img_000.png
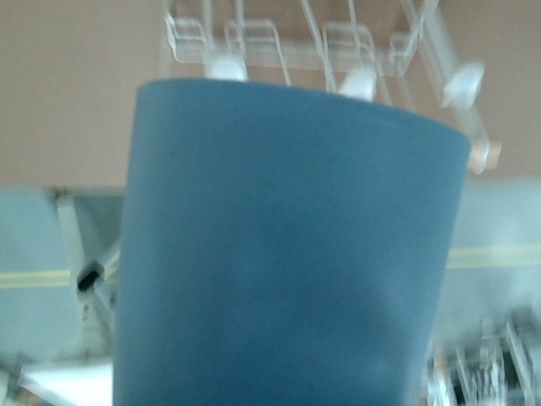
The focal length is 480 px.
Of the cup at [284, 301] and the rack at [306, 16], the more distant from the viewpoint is the rack.
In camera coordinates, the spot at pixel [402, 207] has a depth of 83 mm.
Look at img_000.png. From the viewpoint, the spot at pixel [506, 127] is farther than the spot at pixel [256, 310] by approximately 528 mm.
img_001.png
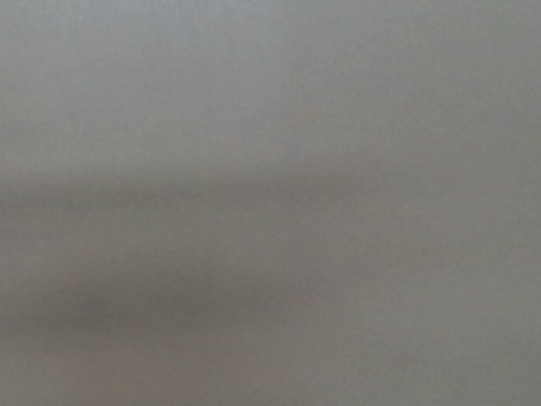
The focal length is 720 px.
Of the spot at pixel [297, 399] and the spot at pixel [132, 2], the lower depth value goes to the spot at pixel [132, 2].
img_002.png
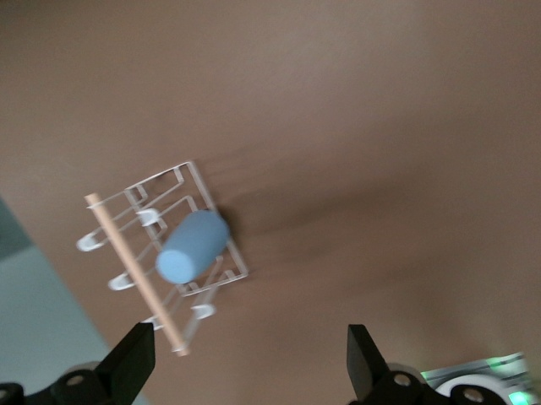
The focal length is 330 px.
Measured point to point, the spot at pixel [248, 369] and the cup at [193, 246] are 371 mm apart.
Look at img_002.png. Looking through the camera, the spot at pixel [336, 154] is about 512 mm away.
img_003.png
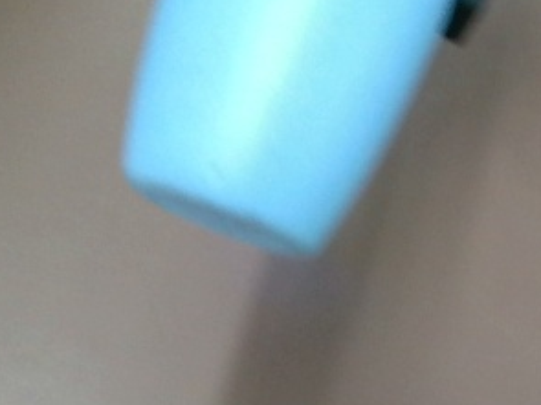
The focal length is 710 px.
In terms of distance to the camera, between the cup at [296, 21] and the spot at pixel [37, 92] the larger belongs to the spot at pixel [37, 92].
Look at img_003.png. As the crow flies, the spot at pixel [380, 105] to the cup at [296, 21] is 34 mm.
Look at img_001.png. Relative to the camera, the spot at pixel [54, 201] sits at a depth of 573 mm.
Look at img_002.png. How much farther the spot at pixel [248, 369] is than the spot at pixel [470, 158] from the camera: 199 mm.
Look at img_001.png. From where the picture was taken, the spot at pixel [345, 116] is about 594 mm away.
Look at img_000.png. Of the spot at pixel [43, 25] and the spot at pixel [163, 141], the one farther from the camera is the spot at pixel [43, 25].
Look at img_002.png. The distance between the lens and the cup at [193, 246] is 461 mm.
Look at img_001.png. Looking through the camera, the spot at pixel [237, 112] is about 579 mm away.
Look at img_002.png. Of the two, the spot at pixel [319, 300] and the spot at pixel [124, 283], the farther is the spot at pixel [319, 300].
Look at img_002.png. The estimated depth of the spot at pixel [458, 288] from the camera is 561 mm.
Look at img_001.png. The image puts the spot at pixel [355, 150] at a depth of 602 mm.
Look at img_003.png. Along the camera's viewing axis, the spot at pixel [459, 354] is 610 mm out.
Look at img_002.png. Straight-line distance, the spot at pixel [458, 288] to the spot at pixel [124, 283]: 560 mm.
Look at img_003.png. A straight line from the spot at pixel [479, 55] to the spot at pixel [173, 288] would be 397 mm long.
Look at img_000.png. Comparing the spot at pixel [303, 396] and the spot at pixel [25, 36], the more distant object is the spot at pixel [25, 36].
